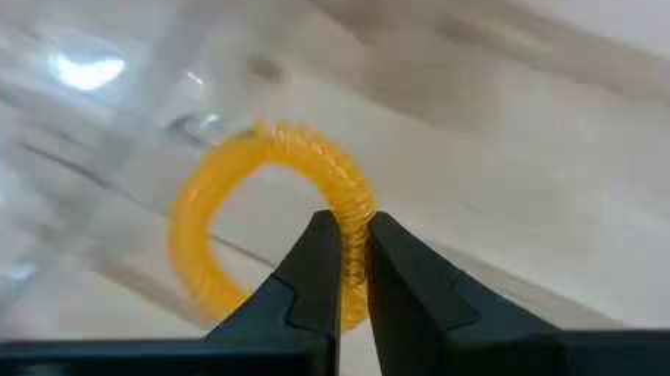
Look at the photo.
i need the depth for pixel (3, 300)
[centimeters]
25.6 centimeters
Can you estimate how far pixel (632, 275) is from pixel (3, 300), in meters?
0.307 meters
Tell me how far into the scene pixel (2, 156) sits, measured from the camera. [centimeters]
24.5 centimeters
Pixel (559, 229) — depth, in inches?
7.8 inches
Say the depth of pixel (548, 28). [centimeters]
18.8 centimeters
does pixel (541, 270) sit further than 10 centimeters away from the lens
yes
